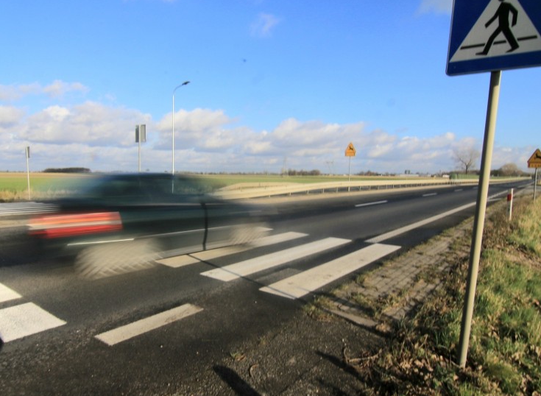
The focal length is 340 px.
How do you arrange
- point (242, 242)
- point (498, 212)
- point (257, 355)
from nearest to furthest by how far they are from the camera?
point (257, 355) → point (242, 242) → point (498, 212)

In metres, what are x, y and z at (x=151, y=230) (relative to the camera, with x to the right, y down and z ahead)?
(-1.99, 0.55, 5.71)

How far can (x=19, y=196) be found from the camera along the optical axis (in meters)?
18.1

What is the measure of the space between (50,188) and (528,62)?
21.8 metres

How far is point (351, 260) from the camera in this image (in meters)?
6.48

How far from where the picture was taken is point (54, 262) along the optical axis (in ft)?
19.8

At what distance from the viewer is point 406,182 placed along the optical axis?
4167 centimetres

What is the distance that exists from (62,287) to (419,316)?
474cm

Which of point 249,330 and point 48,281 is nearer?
point 249,330

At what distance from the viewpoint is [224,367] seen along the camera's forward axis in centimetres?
290

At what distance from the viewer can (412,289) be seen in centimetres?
477

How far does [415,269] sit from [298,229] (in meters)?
4.42

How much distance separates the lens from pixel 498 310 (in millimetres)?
3946

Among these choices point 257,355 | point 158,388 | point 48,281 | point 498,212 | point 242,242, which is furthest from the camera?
point 498,212

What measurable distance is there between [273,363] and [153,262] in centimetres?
383

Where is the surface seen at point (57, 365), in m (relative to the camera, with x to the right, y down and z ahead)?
(-1.82, 1.43, 2.92)

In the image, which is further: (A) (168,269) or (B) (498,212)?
(B) (498,212)

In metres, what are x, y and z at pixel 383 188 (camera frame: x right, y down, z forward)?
(11.95, -0.96, 35.34)

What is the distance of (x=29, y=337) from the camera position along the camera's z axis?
11.1ft

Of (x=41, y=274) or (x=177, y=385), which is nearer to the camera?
(x=177, y=385)

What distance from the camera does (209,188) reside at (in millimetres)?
7111

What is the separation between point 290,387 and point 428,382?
42.9 inches

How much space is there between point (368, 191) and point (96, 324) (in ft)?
97.4
